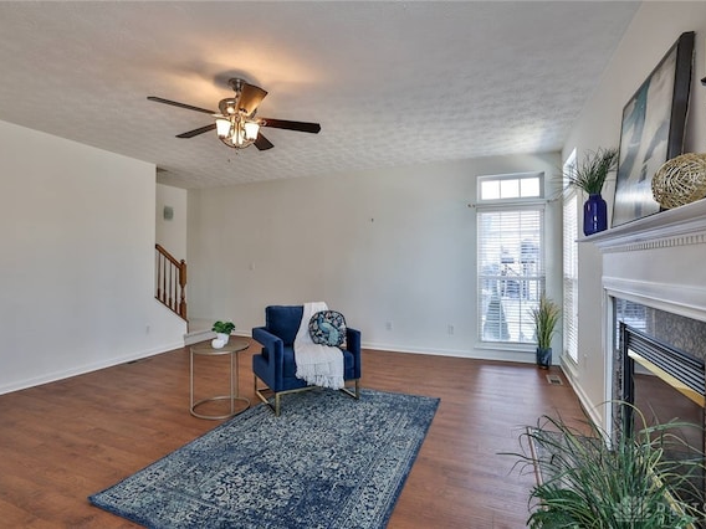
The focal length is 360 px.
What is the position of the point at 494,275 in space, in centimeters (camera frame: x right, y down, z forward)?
(190, 14, 476)

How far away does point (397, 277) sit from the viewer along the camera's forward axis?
523cm

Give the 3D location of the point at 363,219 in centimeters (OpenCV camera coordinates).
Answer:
(17, -69, 542)

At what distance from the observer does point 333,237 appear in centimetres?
563

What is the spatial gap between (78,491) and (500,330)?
445 centimetres

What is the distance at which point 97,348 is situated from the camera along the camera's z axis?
439 cm

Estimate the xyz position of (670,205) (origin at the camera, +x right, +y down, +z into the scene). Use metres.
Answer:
(1.15, -0.21, 1.29)

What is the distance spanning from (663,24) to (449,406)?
295cm

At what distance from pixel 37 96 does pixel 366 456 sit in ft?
12.8

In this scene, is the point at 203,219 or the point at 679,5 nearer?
the point at 679,5

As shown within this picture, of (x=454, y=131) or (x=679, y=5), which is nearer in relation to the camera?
(x=679, y=5)

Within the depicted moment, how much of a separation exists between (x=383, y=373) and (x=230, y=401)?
1.74 meters

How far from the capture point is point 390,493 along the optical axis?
6.57ft

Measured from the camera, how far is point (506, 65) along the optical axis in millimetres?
2523

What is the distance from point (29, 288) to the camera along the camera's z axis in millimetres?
3773

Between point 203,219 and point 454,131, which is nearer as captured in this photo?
point 454,131

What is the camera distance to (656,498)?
3.37 feet

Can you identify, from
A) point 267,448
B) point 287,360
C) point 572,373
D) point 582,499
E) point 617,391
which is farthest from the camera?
point 572,373

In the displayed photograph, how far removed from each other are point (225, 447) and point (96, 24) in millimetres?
2785

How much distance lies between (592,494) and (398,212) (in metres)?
4.36

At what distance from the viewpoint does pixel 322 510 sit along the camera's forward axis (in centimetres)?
186

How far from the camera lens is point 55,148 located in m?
3.97

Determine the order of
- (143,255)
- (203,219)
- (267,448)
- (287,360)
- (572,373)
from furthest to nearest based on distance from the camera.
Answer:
1. (203,219)
2. (143,255)
3. (572,373)
4. (287,360)
5. (267,448)
